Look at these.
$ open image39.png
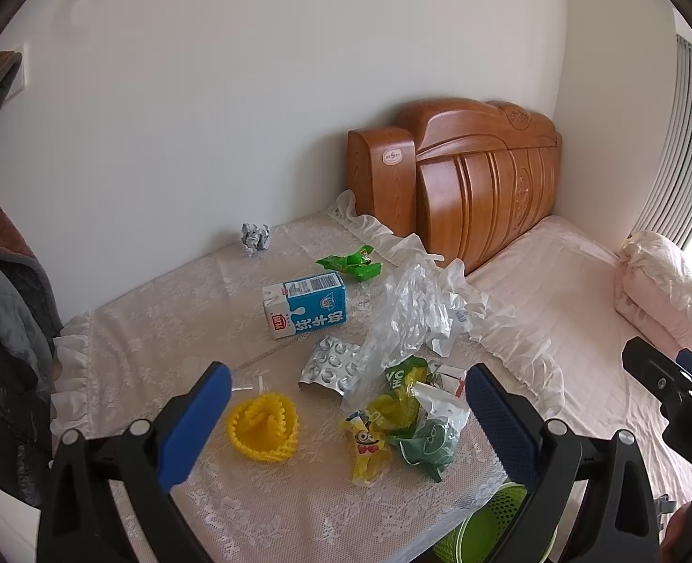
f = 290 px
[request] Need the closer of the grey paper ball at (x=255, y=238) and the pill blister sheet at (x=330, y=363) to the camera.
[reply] the pill blister sheet
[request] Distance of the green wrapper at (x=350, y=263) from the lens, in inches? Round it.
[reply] 18 inches
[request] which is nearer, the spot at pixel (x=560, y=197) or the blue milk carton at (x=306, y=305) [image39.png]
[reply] the blue milk carton at (x=306, y=305)
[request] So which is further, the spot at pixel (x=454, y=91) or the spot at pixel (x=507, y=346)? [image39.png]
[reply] the spot at pixel (x=454, y=91)
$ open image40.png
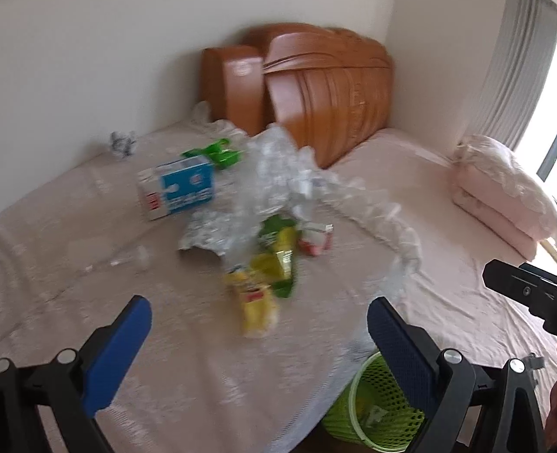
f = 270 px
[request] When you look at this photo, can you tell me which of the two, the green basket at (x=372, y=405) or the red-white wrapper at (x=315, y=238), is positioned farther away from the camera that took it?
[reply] the green basket
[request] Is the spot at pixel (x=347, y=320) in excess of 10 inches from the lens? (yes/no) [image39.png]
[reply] yes
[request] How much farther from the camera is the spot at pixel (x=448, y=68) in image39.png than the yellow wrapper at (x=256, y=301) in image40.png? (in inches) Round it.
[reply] 14 inches
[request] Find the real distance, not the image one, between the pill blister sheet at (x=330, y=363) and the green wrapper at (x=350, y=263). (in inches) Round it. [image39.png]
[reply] 7 inches
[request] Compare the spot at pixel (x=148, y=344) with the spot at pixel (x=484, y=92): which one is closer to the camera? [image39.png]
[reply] the spot at pixel (x=148, y=344)
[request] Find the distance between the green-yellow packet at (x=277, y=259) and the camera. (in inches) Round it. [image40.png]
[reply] 13 inches
